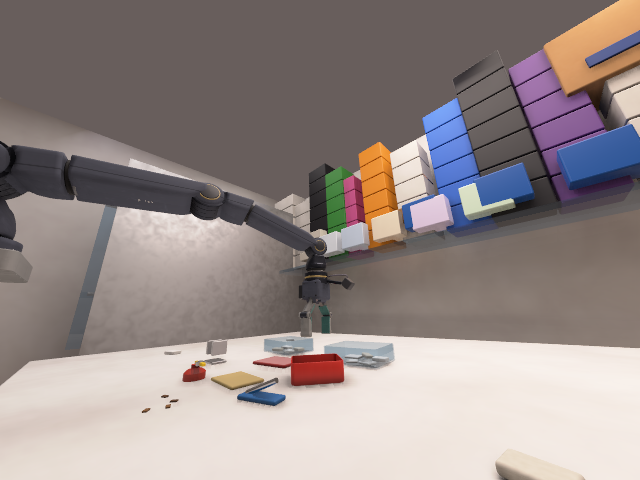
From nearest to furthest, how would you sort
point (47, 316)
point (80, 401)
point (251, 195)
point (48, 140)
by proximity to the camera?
point (80, 401) < point (47, 316) < point (48, 140) < point (251, 195)

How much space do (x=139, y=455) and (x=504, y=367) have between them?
0.755m

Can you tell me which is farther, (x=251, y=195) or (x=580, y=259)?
(x=251, y=195)

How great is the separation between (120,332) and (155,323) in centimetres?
17.7

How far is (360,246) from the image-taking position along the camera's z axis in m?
1.805

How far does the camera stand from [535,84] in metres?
1.248

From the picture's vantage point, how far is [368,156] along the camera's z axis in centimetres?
197.3

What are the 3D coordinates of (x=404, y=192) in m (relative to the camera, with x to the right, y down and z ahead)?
(0.630, -0.354, 1.683)

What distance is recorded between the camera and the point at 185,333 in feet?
5.304

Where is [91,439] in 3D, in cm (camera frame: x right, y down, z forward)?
(-30.5, 26.7, 30.2)

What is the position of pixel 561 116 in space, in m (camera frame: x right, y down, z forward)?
(1.234, -0.631, 1.154)

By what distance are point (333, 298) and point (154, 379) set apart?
6.192 feet

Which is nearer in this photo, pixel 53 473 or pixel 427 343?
pixel 53 473

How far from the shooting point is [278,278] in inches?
90.37

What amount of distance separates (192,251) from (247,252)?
0.470 m

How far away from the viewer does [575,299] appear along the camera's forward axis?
1199mm

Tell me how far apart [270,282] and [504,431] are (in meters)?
2.070

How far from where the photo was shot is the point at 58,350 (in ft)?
5.398

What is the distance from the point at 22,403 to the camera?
1.465ft

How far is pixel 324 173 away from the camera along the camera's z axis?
2381 mm

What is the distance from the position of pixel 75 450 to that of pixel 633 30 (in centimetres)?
220.5

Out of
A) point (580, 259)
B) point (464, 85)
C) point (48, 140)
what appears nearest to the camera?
point (580, 259)

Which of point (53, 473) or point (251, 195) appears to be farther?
point (251, 195)
